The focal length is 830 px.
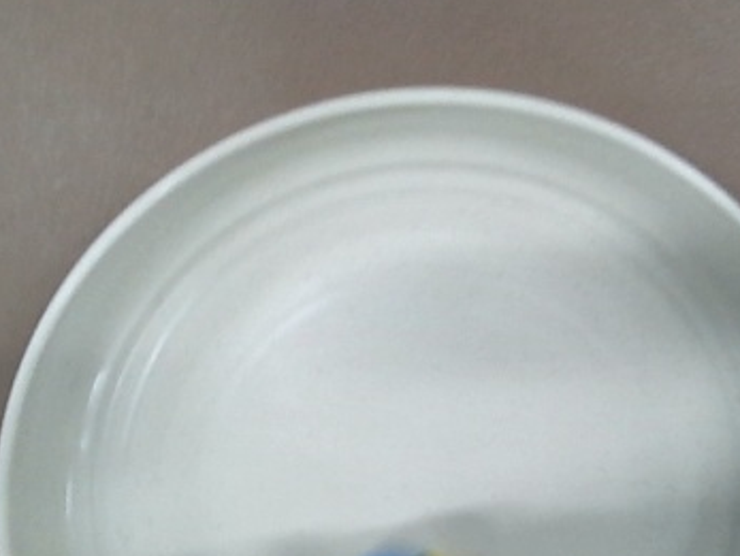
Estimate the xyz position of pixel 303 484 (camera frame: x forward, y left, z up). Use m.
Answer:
(0.205, 0.016, -0.052)

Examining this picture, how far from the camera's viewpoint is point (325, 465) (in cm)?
20.4

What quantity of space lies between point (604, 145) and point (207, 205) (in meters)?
0.09

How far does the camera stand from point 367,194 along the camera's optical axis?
0.633ft

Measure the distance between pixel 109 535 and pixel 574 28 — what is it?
0.543 ft

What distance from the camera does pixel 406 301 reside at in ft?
0.66

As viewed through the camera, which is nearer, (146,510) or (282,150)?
(282,150)

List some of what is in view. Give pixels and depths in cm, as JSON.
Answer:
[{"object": "beige plate", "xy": [425, 305], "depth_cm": 19.9}]

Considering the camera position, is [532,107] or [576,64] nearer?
[532,107]

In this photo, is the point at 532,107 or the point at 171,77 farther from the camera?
the point at 171,77

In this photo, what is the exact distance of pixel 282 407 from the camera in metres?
0.20

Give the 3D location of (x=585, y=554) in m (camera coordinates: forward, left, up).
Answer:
(0.204, -0.055, -0.071)

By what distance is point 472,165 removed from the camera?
0.619ft

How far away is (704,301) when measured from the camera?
190 mm

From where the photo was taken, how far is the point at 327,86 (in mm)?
201

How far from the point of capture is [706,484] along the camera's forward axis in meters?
0.20

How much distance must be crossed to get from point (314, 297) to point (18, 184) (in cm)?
7.6

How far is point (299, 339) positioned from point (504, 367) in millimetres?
50
